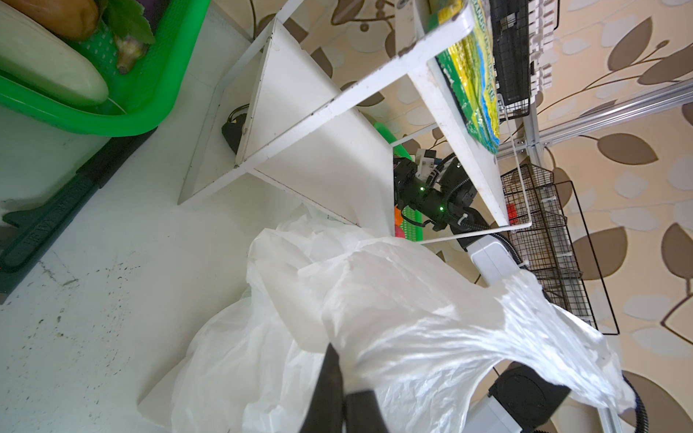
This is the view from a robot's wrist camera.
Q: distance between point (614, 172) and point (285, 12)? Give it in m. No need to be exact. Leave out the unit. 0.83
Q: distance between point (268, 61) and point (144, 362)? Give it in m. No need to be exact. Leave out the unit. 0.34
Q: distance between point (134, 41) and point (499, 97)? Give it in m. No need to be exact. Leave out the unit. 0.51
Would you say point (499, 97) is behind point (285, 12), depth-wise, from the camera's view? yes
How far is point (614, 172) from where the picture was taken? Give it in m. No need to be exact. Leave out the unit. 0.62
Which object lies further away from the lens, point (76, 83) or point (144, 362)? point (144, 362)
